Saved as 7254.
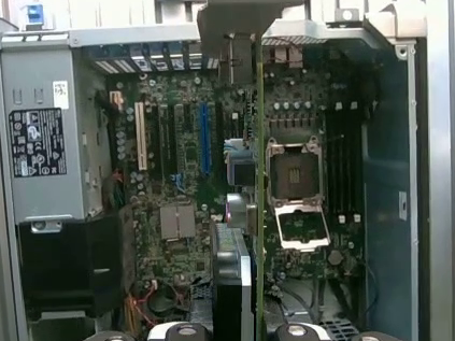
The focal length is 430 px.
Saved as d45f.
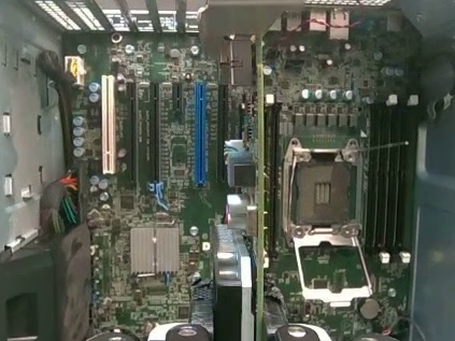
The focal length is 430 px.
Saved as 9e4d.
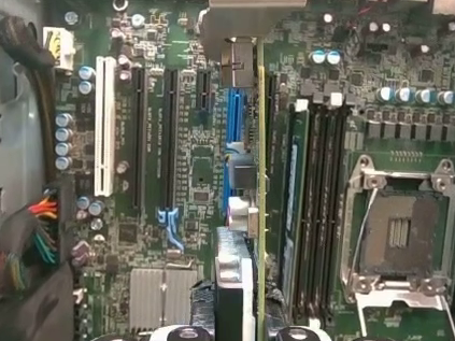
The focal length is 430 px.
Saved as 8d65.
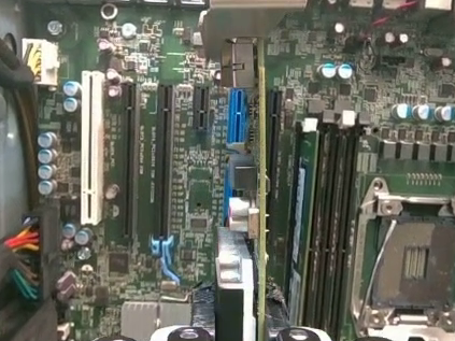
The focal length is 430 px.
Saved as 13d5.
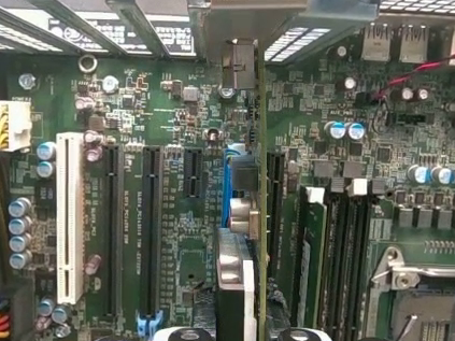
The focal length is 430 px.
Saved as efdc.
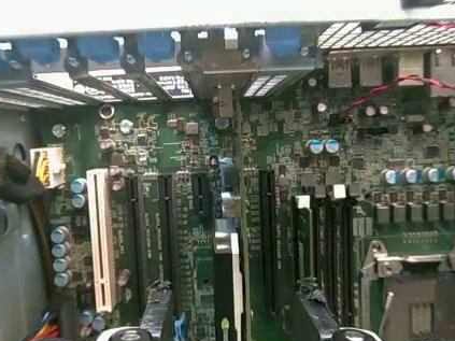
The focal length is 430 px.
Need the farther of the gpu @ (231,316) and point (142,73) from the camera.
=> gpu @ (231,316)
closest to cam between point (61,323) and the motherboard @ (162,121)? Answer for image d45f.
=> point (61,323)
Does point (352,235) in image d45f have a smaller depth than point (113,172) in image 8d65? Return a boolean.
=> false
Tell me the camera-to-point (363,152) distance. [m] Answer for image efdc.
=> 0.264
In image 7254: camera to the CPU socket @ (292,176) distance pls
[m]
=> 0.565
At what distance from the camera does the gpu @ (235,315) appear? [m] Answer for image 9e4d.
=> 0.119
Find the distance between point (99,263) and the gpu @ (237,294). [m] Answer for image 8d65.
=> 0.159
